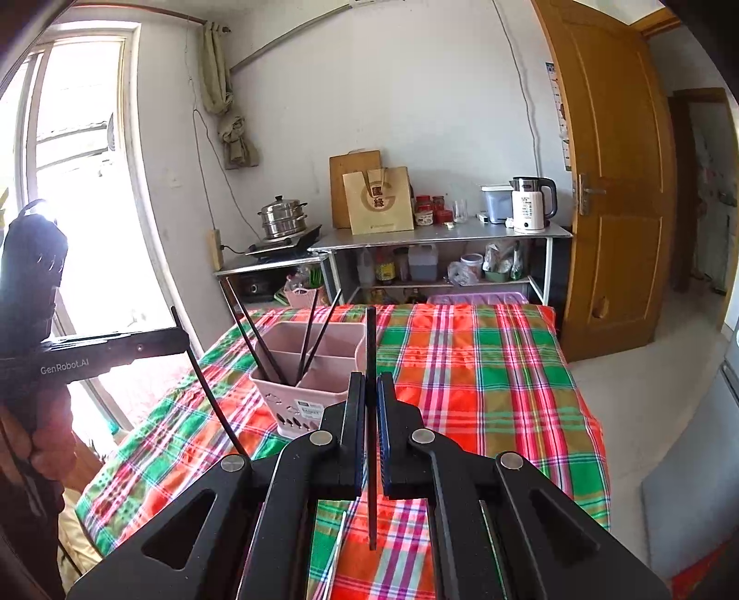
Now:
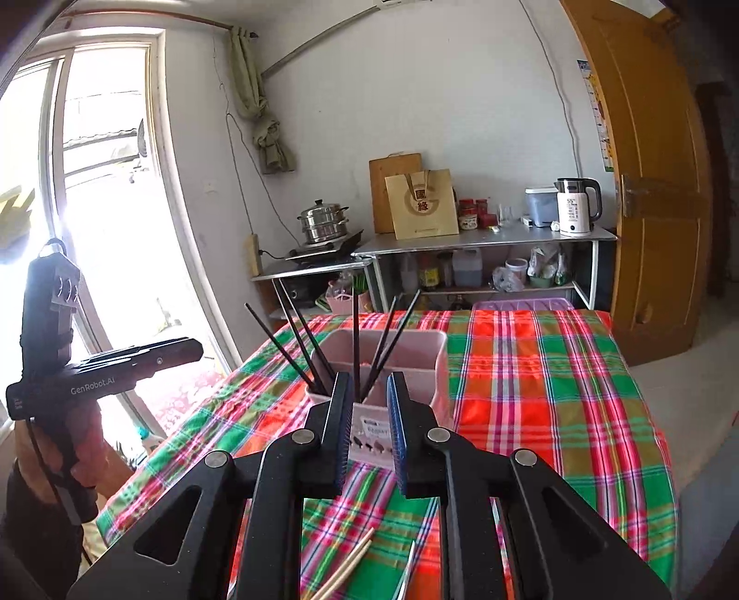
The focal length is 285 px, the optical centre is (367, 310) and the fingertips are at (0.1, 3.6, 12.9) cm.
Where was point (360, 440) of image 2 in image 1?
[298, 420]
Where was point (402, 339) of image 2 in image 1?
[332, 332]
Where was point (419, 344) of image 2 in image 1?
[350, 335]
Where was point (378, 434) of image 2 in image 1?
[311, 414]
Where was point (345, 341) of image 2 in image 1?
[283, 332]
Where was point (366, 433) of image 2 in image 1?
[301, 414]
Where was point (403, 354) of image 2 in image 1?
[335, 345]
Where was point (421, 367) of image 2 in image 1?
[347, 355]
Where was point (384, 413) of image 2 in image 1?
[318, 396]
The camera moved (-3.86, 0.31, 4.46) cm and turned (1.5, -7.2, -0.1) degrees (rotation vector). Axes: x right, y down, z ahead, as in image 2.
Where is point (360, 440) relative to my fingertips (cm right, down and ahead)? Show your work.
In image 1: (298, 420)
Lens distortion: too large to triangulate
Depth by eye ≈ 30.5 cm
Right of the camera ≈ -0.8 cm
Down from the camera ≈ 15.0 cm
Offset = (right, down, depth) − fingertips = (-0.8, 15.0, 30.5) − (0.1, 3.6, 12.9) = (-0.9, 11.4, 17.6) cm
Would closing now pinch that exact spot? no
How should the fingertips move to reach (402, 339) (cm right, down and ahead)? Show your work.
In image 1: (332, 332)
Lens distortion: small
Corrected for the turn = (332, 332) rotated by (-1.5, 7.2, 0.1) degrees = (368, 339)
Shift in x = 368 − 402 = -34 px
Pixels from centre = 368 − 367 = 1 px
Depth = (focal length × move right − pixels from centre × move ahead) / shift = (285 × (-3.86) − 1 × 4.46) / (-34) = (-1100.1 − 4.46) / (-34) = -1104.56 / (-34) = 32.5 cm
Right of the camera = (x − centre x) × depth / focal length = (402 − 367) × 32.5 / 285 = 4.0 cm
Down from the camera = (y − centre y) × depth / focal length = (339 − 310) × 32.5 / 285 = 3.3 cm
Offset = (right, down, depth) − fingertips = (4.0, 3.3, 32.5) − (0.1, 3.6, 12.9) = (3.9, -0.3, 19.6) cm
Would closing now pinch that exact spot? no
